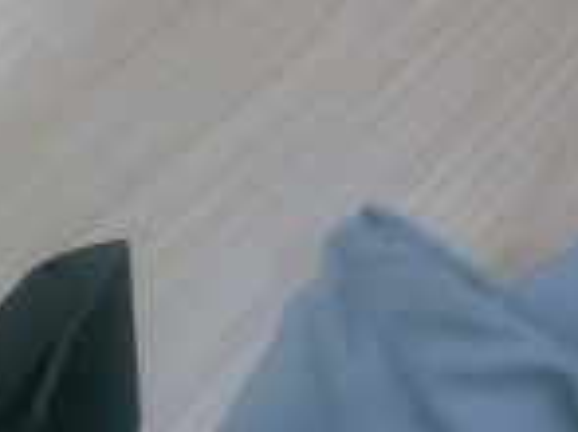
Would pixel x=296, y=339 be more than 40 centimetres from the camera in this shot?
no
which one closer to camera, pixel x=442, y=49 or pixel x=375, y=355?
pixel x=375, y=355
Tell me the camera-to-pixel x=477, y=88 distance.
24.8 centimetres
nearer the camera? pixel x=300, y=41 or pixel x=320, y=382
pixel x=320, y=382
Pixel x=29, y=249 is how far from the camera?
22.2 centimetres
